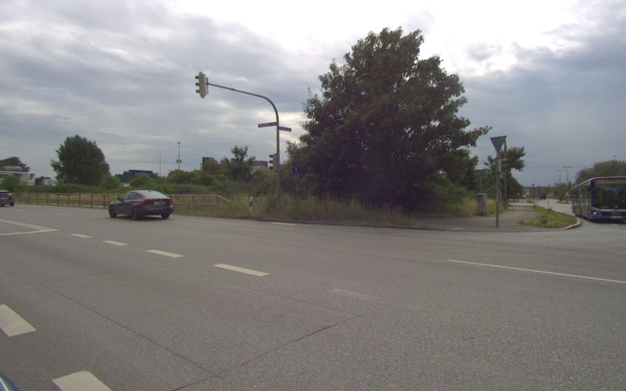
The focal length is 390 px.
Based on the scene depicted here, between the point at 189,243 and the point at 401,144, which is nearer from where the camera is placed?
the point at 189,243

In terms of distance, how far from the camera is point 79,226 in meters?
16.9

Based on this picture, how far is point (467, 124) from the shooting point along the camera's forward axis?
1921 cm

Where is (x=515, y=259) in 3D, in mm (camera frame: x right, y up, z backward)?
(4288, -1315, -8282)

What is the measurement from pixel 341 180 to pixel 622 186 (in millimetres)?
17379

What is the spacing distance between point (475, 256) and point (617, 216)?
21828 mm

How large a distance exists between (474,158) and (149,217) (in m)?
16.5

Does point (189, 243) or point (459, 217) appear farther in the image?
point (459, 217)

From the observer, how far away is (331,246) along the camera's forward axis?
10.4 m

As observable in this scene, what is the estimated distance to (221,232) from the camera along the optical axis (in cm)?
1381

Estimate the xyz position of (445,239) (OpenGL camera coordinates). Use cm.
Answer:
(402, -130, -1190)

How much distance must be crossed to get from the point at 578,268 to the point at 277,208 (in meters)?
13.3

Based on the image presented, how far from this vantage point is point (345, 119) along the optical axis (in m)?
22.0

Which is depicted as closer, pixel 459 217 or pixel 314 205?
pixel 314 205

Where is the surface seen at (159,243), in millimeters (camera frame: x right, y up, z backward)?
(-4370, -1312, -11119)

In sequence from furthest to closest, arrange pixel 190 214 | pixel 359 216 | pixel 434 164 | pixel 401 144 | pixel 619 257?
pixel 190 214 → pixel 401 144 → pixel 434 164 → pixel 359 216 → pixel 619 257

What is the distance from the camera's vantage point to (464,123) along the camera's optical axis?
63.2ft

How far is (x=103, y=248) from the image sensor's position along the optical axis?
10194mm

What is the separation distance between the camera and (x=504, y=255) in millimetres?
8791

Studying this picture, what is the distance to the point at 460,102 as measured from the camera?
2225cm

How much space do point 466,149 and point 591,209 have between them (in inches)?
407

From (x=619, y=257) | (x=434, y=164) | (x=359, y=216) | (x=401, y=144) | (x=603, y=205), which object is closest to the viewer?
(x=619, y=257)

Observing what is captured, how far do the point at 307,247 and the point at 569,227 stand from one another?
1501cm
